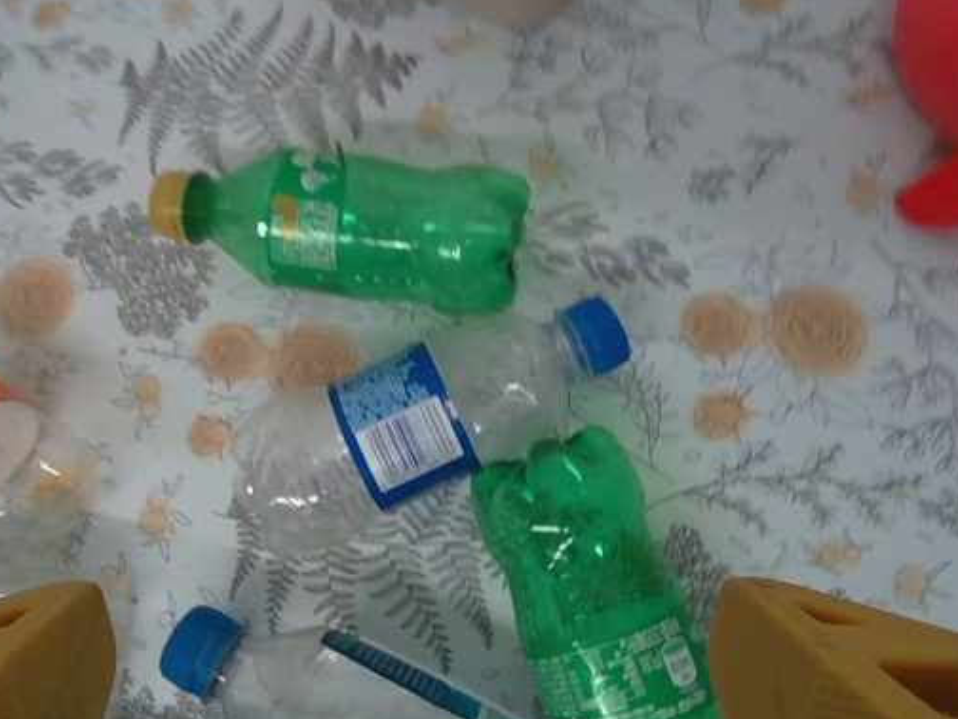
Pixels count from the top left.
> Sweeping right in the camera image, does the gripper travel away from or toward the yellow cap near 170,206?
away from
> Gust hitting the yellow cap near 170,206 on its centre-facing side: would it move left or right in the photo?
left
